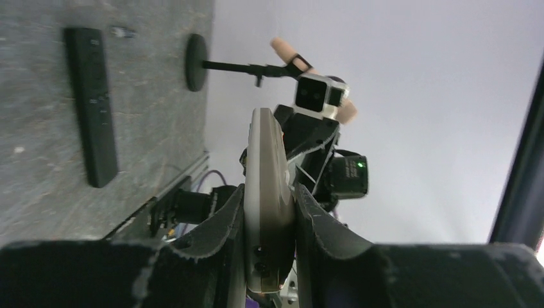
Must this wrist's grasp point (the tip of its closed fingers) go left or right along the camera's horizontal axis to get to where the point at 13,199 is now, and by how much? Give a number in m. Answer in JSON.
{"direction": "left", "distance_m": 0.185}

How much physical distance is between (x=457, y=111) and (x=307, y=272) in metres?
0.913

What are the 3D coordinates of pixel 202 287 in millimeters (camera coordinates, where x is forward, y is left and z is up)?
(53, 14, -26)

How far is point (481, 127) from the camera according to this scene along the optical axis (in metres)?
0.821

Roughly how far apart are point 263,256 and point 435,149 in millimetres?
880

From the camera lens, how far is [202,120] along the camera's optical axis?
0.713m

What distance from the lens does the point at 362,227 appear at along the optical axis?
2.921ft

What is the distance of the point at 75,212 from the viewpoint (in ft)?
0.860

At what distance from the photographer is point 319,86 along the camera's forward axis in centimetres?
34.5

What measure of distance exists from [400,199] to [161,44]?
79.1 centimetres

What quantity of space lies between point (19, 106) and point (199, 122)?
1.628ft

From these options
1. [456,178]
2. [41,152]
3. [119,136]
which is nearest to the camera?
[41,152]

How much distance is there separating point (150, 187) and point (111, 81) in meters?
0.191

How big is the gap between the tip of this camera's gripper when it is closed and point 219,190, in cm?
39.6

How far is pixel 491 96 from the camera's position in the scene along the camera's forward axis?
31.60 inches

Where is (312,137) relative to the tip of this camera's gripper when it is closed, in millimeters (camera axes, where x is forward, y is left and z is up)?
(161, -42, 38)

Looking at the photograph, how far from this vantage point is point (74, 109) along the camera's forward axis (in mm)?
244

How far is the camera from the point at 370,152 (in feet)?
2.748

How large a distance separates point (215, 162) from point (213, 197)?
12.81 inches

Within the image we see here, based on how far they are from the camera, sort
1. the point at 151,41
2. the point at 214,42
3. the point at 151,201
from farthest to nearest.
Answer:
the point at 214,42 → the point at 151,201 → the point at 151,41

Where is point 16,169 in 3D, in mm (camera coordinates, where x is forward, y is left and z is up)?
(194, 185, -11)

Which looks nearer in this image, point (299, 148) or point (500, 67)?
point (299, 148)

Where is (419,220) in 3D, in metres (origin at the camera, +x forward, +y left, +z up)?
(0.887, -0.464, -0.214)

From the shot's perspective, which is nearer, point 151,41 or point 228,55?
point 151,41

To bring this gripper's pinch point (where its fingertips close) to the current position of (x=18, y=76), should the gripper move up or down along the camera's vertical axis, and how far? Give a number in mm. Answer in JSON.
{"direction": "up", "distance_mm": 73}

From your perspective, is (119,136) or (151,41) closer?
(119,136)

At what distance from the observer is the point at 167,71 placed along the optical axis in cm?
44.2
